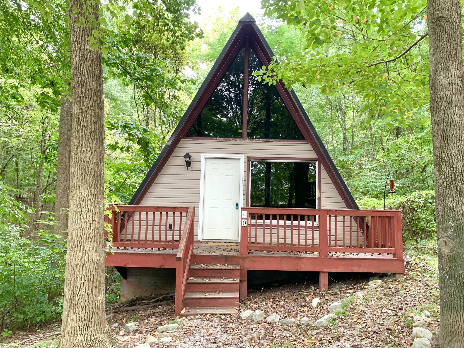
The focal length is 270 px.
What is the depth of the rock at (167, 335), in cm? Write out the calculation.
Opposite edges: (157, 335), (175, 333)
Physical span ≈ 24.7 cm
Apparent span = √((175 − 157)² + (335 − 333)²) = 18 px
Distance from the camera = focal length × physical span / apparent span = 270 × 24.7 / 18 = 370.5 cm
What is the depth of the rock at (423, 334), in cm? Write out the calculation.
Opposite edges: (412, 331), (432, 335)
Physical span ≈ 23.2 cm
Apparent span = √((432 − 412)² + (335 − 331)²) = 20 px
Distance from the camera = focal length × physical span / apparent span = 270 × 23.2 / 20 = 313.2 cm
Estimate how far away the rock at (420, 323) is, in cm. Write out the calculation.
Opposite edges: (412, 324), (426, 322)
Physical span ≈ 17.3 cm
Apparent span = √((426 − 412)² + (324 − 322)²) = 14 px
Distance from the camera = focal length × physical span / apparent span = 270 × 17.3 / 14 = 333.6 cm
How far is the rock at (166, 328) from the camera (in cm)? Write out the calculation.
Opposite edges: (156, 329), (178, 326)
Physical span ≈ 32.6 cm
Apparent span = √((178 − 156)² + (329 − 326)²) = 22 px
Distance from the camera = focal length × physical span / apparent span = 270 × 32.6 / 22 = 400.1 cm
